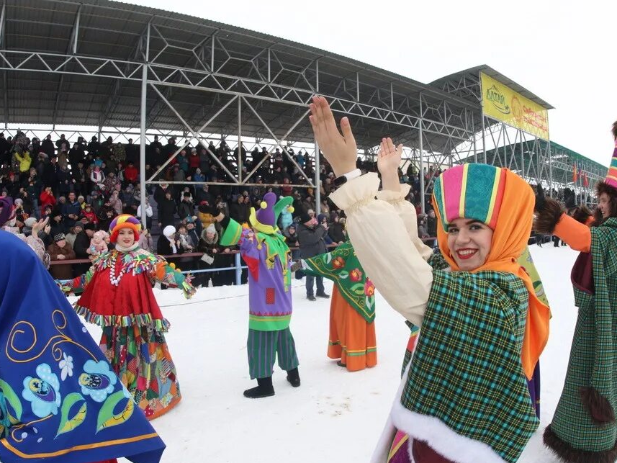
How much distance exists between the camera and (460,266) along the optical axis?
125 cm

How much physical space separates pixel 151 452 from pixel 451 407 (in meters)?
1.06

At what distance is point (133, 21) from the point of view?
27.7ft

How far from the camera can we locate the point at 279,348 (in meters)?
3.75

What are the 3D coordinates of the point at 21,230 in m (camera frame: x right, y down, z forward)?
(-5.18, -0.03, 7.71)

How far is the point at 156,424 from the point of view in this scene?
3.18m

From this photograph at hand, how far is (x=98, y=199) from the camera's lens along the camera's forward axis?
890 centimetres

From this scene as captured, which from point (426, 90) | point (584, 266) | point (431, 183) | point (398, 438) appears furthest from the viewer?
point (431, 183)

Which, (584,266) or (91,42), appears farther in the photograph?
(91,42)

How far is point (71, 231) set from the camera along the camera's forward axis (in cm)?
759

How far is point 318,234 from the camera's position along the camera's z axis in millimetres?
7185

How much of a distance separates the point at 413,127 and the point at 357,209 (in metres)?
13.0

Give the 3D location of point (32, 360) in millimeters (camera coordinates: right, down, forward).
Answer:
(-836, 391, 1289)

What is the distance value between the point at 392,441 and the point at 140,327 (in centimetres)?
252

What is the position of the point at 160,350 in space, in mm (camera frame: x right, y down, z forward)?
(-1191, 955, 3392)

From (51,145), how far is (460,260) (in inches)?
447

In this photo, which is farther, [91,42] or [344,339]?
[91,42]

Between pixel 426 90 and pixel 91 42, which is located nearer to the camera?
pixel 91 42

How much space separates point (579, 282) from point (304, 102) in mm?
10274

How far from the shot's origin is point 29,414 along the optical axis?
1250 mm

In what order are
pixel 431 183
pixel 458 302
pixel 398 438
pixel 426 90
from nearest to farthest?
pixel 458 302 < pixel 398 438 < pixel 426 90 < pixel 431 183

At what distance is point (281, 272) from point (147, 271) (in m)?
1.14

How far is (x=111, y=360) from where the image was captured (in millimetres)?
3276
